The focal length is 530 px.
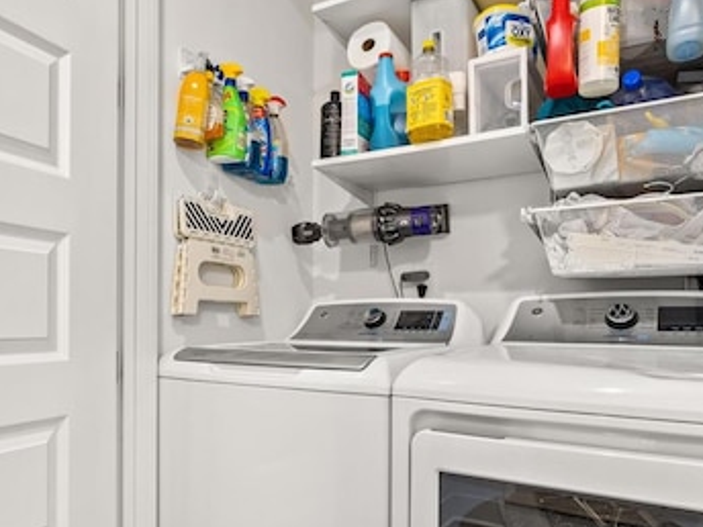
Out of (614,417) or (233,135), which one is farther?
(233,135)

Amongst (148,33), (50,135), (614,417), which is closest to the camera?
(614,417)

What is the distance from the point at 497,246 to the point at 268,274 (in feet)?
2.48

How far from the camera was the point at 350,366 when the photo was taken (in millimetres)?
1014

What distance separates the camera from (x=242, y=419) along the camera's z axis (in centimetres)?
113

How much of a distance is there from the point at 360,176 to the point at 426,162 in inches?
10.1

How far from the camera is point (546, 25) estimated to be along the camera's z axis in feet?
4.43

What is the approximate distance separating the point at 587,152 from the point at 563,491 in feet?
2.46

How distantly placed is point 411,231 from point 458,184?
0.76ft

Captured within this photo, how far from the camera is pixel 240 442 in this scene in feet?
3.69

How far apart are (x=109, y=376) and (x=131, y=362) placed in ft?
0.20

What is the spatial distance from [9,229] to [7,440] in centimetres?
42

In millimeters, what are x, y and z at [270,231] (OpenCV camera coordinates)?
(-270, -96, 1818)

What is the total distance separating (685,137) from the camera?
1.11 metres

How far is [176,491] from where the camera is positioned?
1244 millimetres

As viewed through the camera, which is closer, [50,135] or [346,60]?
[50,135]

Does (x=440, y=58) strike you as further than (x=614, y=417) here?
Yes

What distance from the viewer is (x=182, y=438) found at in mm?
1241

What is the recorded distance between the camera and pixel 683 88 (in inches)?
49.0

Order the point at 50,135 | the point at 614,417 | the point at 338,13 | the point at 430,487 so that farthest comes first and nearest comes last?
the point at 338,13 > the point at 50,135 > the point at 430,487 > the point at 614,417

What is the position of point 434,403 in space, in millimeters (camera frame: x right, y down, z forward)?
(148, 252, 920)

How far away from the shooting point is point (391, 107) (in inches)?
65.7

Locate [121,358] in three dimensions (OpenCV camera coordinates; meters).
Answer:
(-0.56, 0.24, 1.28)
